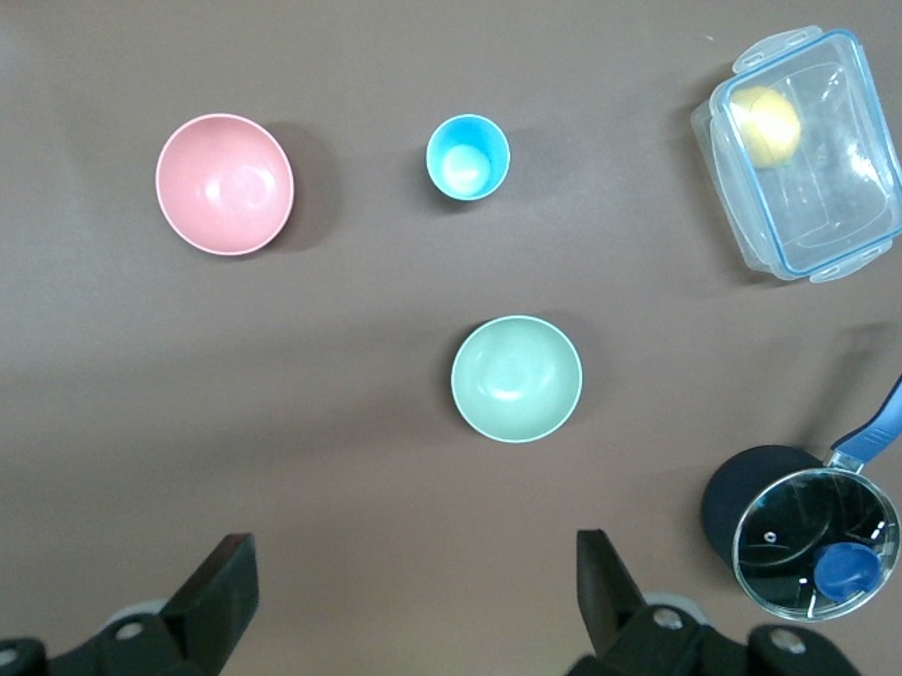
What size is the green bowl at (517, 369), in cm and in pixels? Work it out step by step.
Physical size ≈ 14.1 cm
Edges: (451, 379), (581, 379)
Size in pixels = 581 - 451 = 130 px
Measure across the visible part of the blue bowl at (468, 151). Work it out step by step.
Physical size ≈ 8.0 cm
Edges: (438, 127), (497, 186)
Size in pixels = sqrt((497 - 438)^2 + (186 - 127)^2) = 83 px
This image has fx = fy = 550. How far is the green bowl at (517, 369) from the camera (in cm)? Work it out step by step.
Distance = focal length * physical size / size in pixels = 550 * 14.1 / 130 = 59.7 cm
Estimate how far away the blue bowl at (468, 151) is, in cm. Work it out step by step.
Distance = focal length * physical size / size in pixels = 550 * 8.0 / 83 = 53.0 cm
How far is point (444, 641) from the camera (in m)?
0.668
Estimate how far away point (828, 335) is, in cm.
60.6
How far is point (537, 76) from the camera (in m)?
0.562
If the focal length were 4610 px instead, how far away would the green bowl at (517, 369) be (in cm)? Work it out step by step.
Distance = focal length * physical size / size in pixels = 4610 * 14.1 / 130 = 500.0 cm
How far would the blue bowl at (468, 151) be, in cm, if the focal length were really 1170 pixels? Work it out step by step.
Distance = focal length * physical size / size in pixels = 1170 * 8.0 / 83 = 112.8 cm
